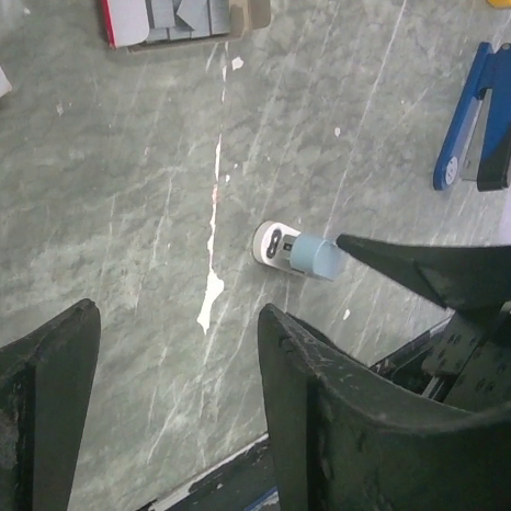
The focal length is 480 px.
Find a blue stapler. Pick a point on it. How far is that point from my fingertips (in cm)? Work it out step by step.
Where the fingertips would meet: pixel (176, 306), depth: about 14.9 cm
Blue stapler: pixel (492, 82), depth: about 45.8 cm
Ahead = object depth - fingertip depth = 45.8 - 14.9 = 30.9 cm
Right of the fingertips: about 29.6 cm
Down from the fingertips: about -18.2 cm
Total distance = sqrt(ahead^2 + right^2 + down^2) = sqrt(30.9^2 + 29.6^2 + (-18.2)^2) = 46.5 cm
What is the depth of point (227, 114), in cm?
25.3
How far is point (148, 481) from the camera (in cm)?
28.1
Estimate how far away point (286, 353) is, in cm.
10.2
